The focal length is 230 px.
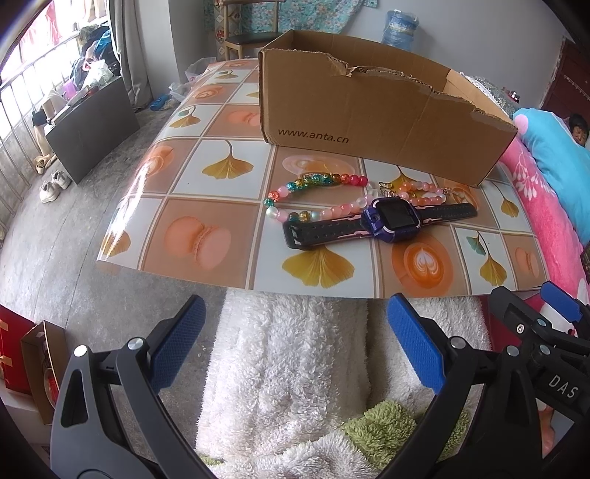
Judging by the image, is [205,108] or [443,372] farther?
[205,108]

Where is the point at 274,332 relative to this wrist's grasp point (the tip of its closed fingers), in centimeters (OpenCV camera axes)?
(-1.7, 3.8, 2.8)

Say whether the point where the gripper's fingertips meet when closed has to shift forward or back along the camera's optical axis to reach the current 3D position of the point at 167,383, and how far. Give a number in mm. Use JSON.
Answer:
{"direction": "back", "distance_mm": 71}

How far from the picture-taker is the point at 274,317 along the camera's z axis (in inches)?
6.43

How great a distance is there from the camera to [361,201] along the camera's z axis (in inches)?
8.00

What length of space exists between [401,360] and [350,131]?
229 mm

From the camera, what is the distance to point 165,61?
998 mm

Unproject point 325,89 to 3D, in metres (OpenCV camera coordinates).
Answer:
(0.026, -0.134, 0.176)

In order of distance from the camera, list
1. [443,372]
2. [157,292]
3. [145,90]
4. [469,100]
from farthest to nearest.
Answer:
[145,90] > [157,292] > [469,100] > [443,372]

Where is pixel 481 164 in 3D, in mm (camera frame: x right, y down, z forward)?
(236, -91, 209)

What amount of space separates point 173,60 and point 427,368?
5.824 feet

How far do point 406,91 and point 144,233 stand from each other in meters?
0.28

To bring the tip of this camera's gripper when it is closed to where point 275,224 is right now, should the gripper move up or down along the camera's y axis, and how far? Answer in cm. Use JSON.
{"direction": "up", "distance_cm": 4.3}

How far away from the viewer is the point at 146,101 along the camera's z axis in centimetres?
118.1

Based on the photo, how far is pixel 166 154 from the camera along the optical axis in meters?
0.23

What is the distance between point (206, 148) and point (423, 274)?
26.2 centimetres

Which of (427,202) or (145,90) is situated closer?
(427,202)

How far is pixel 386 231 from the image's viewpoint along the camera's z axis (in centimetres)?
17.5

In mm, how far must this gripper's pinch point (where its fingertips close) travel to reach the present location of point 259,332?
57

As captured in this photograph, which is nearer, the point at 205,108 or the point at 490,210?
the point at 490,210

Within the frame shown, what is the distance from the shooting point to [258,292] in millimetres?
171

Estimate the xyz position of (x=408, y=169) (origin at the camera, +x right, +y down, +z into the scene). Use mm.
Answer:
(134, -79, 241)

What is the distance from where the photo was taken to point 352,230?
18.1 cm

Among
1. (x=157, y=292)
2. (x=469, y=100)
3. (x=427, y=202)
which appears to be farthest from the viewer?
(x=157, y=292)

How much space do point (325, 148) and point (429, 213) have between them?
13.1 cm

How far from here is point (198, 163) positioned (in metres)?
0.22

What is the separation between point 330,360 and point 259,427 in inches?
3.13
